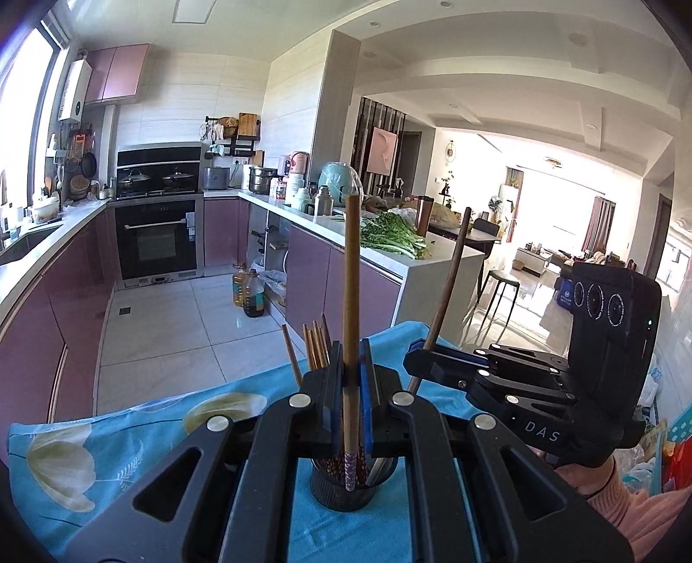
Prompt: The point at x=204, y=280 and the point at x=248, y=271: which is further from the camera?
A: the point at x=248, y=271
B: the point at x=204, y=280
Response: B

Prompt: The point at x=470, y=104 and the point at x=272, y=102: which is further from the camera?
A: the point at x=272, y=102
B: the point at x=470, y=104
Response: B

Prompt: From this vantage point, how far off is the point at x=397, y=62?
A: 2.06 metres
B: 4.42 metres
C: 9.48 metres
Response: A

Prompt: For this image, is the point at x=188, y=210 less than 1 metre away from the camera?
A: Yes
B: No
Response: B

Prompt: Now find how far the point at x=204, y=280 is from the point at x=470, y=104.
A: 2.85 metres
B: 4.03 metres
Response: B

